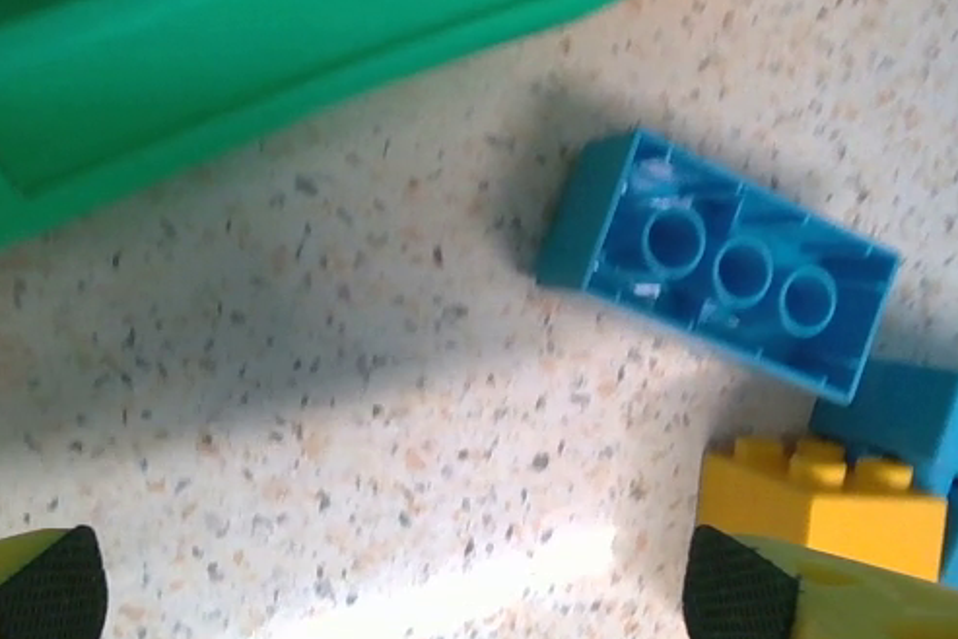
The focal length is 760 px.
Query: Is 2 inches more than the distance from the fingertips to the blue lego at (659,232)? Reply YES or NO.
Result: NO.
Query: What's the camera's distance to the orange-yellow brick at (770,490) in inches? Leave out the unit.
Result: 5.8
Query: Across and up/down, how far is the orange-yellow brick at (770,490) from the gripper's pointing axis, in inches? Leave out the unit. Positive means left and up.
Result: [-2.9, -1.1]
